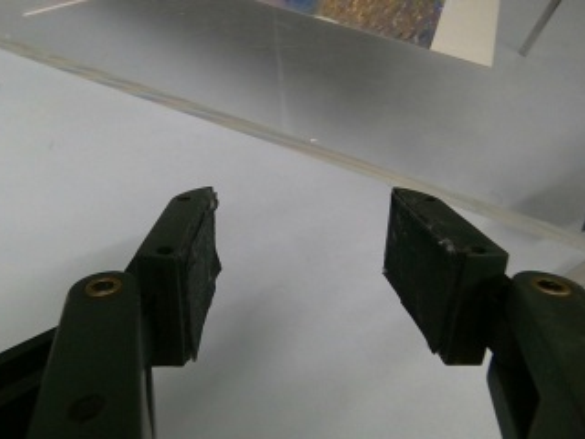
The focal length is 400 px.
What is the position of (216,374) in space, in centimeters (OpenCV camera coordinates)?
(-2.3, 4.6, 11.8)

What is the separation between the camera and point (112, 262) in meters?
0.126

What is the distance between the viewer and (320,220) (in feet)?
0.523

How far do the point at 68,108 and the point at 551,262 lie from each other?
0.722 ft

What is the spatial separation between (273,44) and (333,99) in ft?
0.152

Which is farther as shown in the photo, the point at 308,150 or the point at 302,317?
the point at 308,150

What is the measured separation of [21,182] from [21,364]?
9.2cm

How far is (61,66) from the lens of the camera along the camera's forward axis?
6.36 inches

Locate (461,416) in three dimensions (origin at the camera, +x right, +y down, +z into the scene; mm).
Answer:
(56, 66, 134)

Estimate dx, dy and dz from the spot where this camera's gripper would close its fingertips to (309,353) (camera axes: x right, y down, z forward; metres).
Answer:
(0.000, 0.042, 0.018)

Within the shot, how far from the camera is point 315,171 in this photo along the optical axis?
0.173 meters

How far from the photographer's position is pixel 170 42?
0.620 feet

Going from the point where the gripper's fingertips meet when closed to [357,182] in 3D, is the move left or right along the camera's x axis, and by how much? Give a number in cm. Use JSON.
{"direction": "right", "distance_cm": 2.3}

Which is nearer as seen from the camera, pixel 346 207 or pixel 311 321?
pixel 311 321

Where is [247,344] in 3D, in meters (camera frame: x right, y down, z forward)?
(-0.014, 0.040, 0.125)

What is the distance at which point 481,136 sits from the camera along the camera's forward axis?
227 millimetres

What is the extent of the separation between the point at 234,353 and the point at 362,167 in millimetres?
105

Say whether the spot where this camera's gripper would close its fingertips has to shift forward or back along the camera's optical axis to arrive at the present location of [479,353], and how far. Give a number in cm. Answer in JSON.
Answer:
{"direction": "back", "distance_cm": 3.5}

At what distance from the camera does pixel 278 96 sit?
0.637 ft

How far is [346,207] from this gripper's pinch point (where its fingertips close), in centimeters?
5.8

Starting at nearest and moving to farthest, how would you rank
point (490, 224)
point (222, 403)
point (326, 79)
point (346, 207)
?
point (222, 403), point (346, 207), point (490, 224), point (326, 79)

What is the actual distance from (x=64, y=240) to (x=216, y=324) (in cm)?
5.6

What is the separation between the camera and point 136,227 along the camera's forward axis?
0.442 ft

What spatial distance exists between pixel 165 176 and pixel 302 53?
11.4 cm

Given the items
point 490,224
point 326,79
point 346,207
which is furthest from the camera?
point 326,79

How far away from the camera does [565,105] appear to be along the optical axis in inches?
10.78
